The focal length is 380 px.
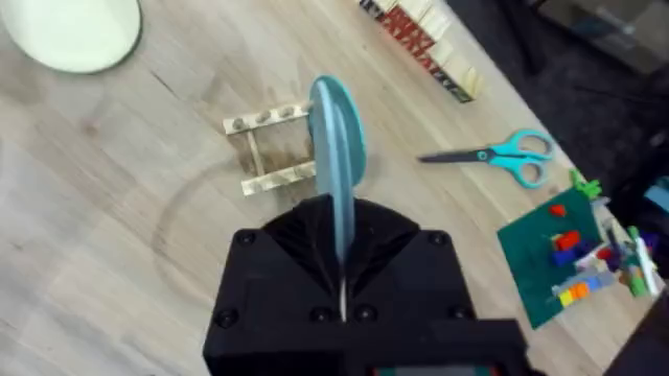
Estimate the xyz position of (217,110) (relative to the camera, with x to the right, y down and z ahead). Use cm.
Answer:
(-13.1, -7.8, 41.3)

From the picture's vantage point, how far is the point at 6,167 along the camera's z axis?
36.2 centimetres

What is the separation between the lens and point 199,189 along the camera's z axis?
0.41m

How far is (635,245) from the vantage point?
1.546ft

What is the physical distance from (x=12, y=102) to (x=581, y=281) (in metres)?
0.66

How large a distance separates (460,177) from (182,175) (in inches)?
13.41

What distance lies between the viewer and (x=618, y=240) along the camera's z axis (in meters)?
0.47

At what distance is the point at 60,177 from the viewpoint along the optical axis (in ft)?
1.23

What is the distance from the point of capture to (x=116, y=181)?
389mm

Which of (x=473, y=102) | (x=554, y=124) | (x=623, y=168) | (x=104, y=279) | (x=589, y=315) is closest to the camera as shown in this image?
(x=104, y=279)

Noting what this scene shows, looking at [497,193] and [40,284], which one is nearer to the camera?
[40,284]

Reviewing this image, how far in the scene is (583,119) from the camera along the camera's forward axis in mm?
1750

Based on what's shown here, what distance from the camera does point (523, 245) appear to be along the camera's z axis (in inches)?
21.10

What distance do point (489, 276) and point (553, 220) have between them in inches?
4.96

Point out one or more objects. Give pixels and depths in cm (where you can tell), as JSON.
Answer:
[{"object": "light blue plate", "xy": [341, 209]}, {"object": "dish rack", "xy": [269, 151], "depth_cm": 43.2}]

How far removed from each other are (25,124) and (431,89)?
0.44 metres

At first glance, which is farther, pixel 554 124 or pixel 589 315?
pixel 554 124

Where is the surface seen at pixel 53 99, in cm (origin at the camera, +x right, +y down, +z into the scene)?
(-27.6, -8.0, 36.9)
